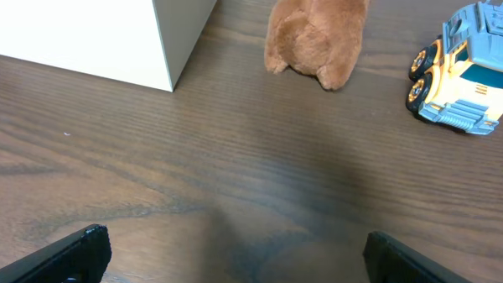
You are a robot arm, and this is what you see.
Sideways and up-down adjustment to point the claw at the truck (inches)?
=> right: 6.8, up: 0.8
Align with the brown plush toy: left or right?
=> right
